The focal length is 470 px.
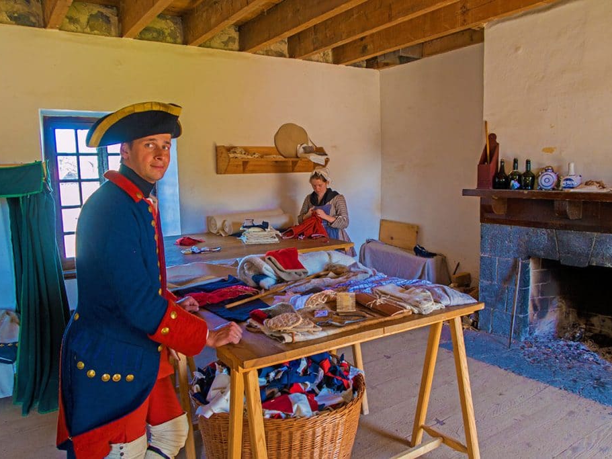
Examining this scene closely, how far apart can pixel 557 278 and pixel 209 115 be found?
345 centimetres

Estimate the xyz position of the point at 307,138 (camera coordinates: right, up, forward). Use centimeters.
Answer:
(1, 99, 517)

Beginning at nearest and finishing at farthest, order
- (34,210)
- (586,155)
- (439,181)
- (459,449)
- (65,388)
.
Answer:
(65,388) < (459,449) < (34,210) < (586,155) < (439,181)

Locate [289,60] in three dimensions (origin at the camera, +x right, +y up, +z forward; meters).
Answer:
(-0.17, 1.80, 5.03)

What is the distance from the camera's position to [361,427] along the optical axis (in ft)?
8.52

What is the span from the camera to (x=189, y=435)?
6.99 ft

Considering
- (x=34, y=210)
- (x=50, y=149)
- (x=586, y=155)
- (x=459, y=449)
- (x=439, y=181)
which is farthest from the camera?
(x=439, y=181)

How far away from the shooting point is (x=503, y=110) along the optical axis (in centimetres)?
389

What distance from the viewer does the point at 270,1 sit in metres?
3.72

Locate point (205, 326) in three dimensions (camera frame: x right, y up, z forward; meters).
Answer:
(-0.32, -0.30, 1.49)

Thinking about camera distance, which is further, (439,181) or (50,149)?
(439,181)

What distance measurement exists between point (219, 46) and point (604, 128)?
3.38m

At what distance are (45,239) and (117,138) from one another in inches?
65.4

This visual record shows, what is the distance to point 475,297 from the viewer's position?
4.41 m

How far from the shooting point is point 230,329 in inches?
60.2

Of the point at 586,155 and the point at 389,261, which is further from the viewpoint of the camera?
the point at 389,261

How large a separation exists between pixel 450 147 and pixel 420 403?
3193mm

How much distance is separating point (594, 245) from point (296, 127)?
9.95 ft

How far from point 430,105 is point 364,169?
1072 millimetres

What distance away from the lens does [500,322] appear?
3903 millimetres

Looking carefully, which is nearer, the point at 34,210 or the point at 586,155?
the point at 34,210

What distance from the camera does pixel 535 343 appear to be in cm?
374

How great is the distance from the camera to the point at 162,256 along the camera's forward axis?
1.64m
